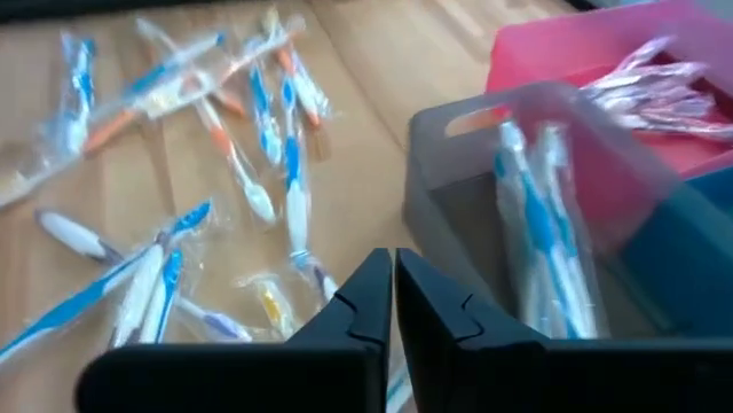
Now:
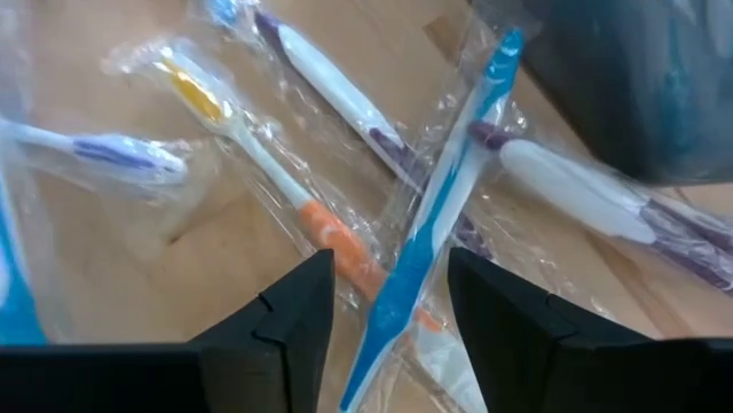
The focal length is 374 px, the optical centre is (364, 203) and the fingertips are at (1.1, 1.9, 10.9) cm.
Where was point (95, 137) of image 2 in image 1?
[215, 314]
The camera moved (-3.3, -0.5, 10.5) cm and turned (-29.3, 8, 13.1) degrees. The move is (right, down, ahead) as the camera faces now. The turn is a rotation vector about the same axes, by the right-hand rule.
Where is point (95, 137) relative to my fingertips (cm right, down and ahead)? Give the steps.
Match in image 1: (215, 314)
Lens distortion: small
Corrected for the turn = (215, 314) rotated by (29.3, -8, -13.1) degrees = (166, 159)
Shift in x = 166 - 95 = 71 px
Pixels from centre = 166 - 364 = -198 px
Depth = (focal length * move right - pixels from centre * move ahead) / shift = (374 * (-3.3) - (-198) * 10.5) / 71 = (-1234.2 - (-2079)) / 71 = 844.8 / 71 = 11.9 cm
Right of the camera: about -8.7 cm
Down from the camera: about -2.1 cm
From the fingertips = (right, down, depth) - fingertips = (-8.7, -2.1, 11.9) - (1.1, 1.9, 10.9) = (-9.8, -4.0, 1.0) cm
Between the fingers? no
